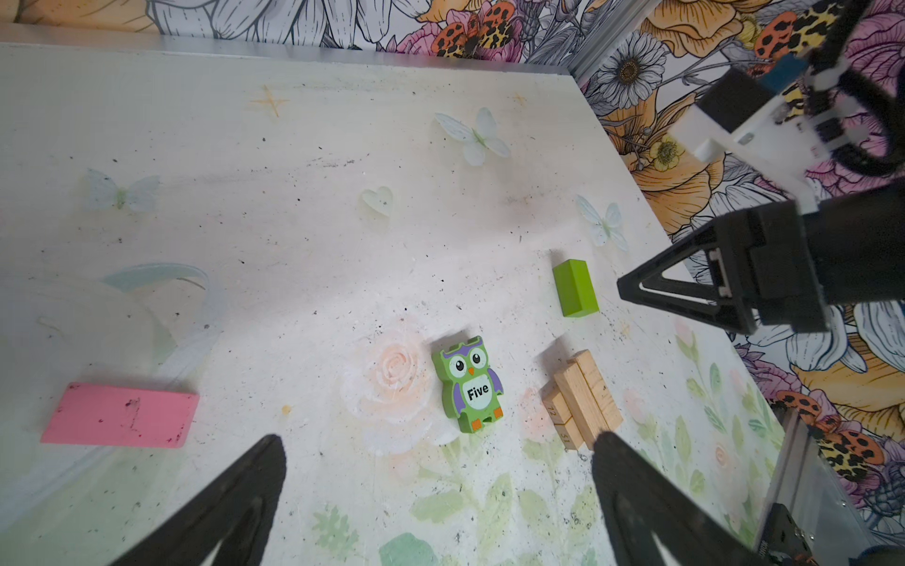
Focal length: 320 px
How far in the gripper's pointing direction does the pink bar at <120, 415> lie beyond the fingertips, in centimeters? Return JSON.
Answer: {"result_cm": 6.8}
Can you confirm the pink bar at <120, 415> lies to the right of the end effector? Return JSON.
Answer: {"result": false}
